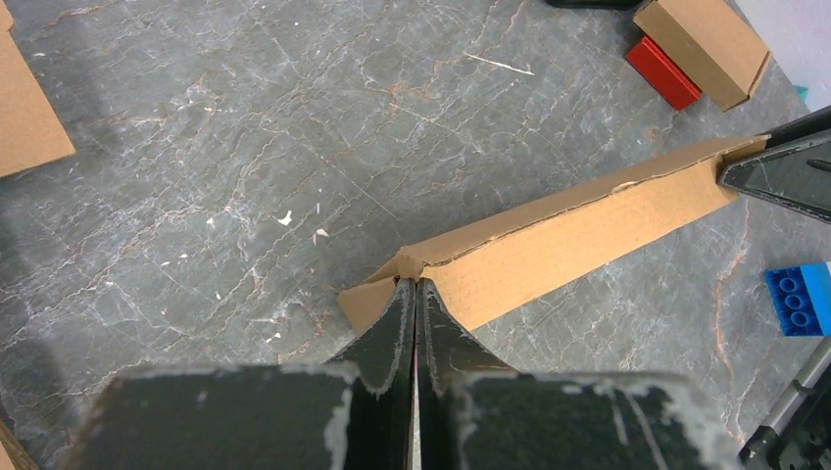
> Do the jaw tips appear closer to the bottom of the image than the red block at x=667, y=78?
yes
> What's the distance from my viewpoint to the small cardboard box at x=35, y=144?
approximately 20.1 centimetres
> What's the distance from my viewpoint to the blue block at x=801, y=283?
approximately 39.0 centimetres
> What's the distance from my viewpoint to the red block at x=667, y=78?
approximately 41.2 centimetres
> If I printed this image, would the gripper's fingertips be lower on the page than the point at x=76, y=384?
no
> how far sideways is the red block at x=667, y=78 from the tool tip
24.5 centimetres to the right
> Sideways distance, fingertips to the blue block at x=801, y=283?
35.6 centimetres to the right
